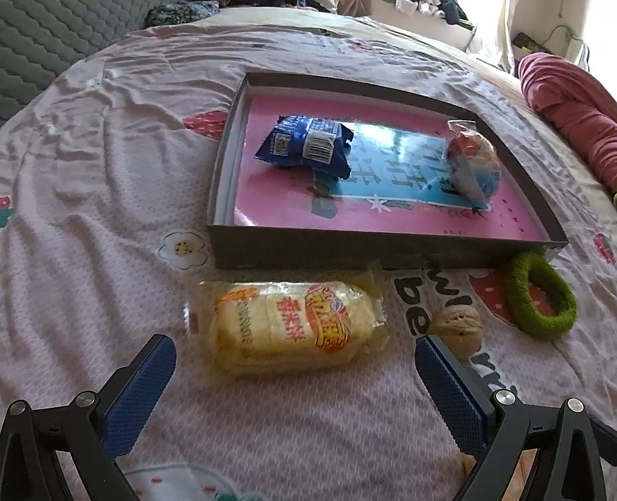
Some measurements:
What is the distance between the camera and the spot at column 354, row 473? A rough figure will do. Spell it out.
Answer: one hundred millimetres
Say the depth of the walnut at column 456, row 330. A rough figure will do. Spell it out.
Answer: one hundred forty millimetres
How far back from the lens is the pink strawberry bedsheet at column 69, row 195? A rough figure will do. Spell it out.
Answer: one hundred seventy-one millimetres
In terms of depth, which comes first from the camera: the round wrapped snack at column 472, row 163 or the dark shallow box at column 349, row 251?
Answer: the dark shallow box
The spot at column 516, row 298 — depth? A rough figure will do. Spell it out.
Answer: one hundred sixty-one millimetres
